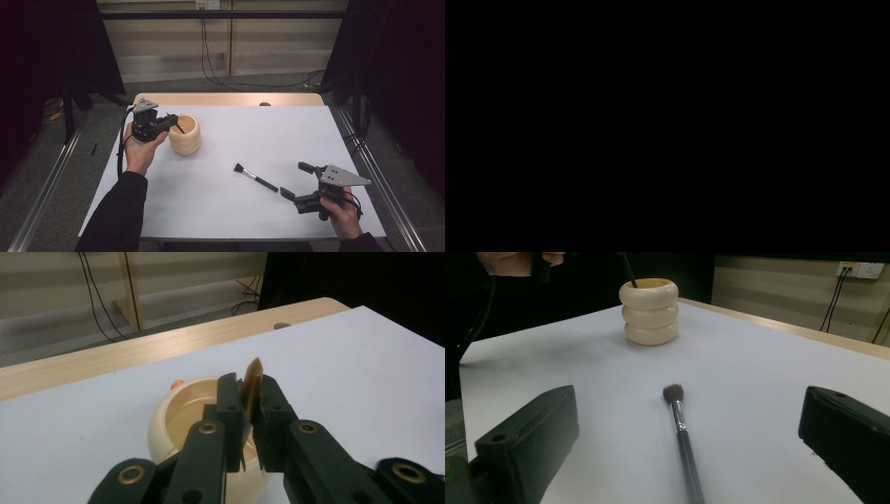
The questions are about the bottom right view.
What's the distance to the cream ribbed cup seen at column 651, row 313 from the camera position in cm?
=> 37.4 centimetres
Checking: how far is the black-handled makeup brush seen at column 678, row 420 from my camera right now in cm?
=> 23.9 centimetres
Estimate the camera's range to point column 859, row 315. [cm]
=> 117.2 centimetres
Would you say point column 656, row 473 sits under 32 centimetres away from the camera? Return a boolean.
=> true
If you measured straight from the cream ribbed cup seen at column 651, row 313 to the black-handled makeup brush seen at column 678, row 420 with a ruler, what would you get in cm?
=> 20.5 centimetres
